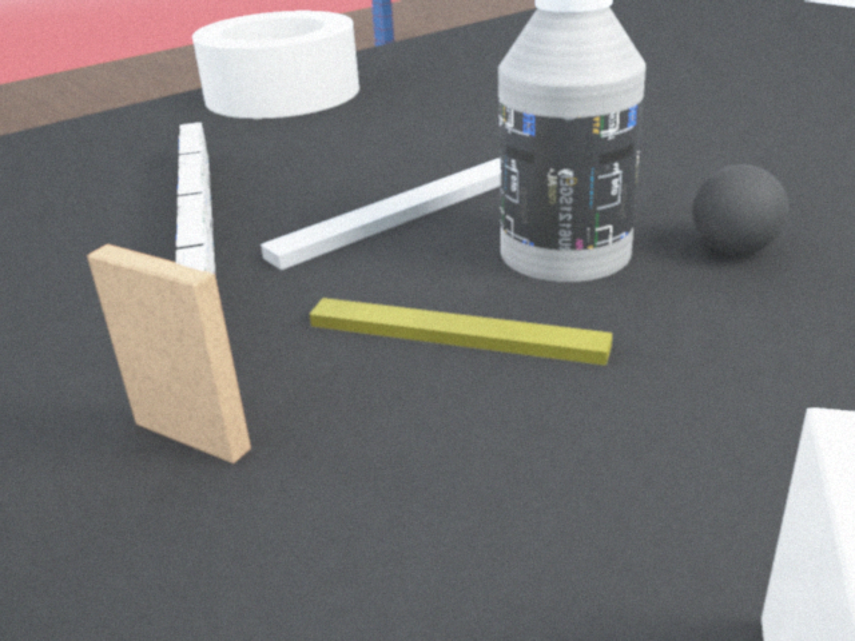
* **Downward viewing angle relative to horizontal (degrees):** 31
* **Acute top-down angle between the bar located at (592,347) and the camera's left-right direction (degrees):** 18
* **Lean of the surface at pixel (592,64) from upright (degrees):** 35
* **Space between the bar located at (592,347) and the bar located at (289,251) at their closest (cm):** 4.7
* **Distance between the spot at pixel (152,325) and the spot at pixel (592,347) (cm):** 15.5
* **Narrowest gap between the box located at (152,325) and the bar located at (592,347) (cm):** 7.3
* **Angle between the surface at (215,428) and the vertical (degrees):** 0
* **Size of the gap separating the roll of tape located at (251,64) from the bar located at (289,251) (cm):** 17.8
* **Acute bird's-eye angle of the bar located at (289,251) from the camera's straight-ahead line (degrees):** 53
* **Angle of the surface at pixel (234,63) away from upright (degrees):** 0
